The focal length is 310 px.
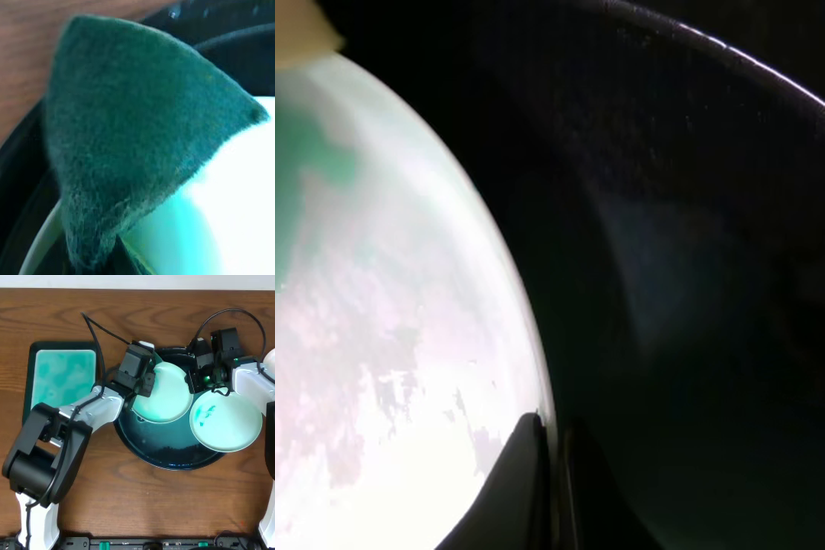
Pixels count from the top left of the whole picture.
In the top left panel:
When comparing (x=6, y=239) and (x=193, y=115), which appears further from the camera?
(x=193, y=115)

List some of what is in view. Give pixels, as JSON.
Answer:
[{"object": "dark green sponge", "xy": [133, 134]}]

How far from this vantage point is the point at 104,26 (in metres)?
0.15

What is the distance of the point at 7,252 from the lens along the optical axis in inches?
4.37

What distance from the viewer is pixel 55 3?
0.15m

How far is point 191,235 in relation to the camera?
123 mm

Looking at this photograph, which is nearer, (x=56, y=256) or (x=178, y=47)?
(x=56, y=256)

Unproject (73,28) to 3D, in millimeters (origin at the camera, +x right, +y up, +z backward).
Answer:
(-31, 52, -145)

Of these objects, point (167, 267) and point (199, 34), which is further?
point (199, 34)

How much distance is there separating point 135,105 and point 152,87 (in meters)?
0.01

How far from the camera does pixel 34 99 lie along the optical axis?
0.441ft

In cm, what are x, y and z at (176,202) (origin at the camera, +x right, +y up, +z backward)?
(1.5, -2.5, -12.3)

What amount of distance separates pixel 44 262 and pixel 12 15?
4.88 inches

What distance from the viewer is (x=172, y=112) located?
0.14 metres

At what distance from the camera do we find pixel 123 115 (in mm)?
129

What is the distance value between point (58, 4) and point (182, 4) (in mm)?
63

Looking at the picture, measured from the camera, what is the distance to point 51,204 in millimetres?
117

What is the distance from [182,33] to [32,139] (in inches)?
3.47
